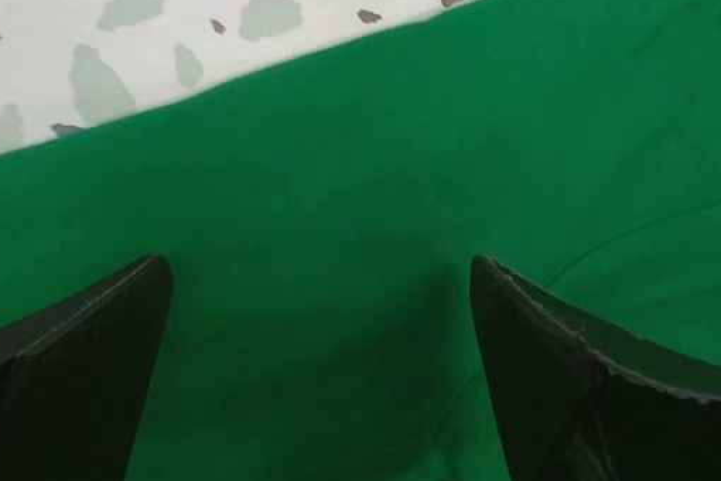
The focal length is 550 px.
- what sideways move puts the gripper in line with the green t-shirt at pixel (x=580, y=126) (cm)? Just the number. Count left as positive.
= -9.0
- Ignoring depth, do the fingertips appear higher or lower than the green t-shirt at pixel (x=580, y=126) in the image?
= lower
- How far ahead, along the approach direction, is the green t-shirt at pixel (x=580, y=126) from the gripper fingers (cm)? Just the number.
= 6.1
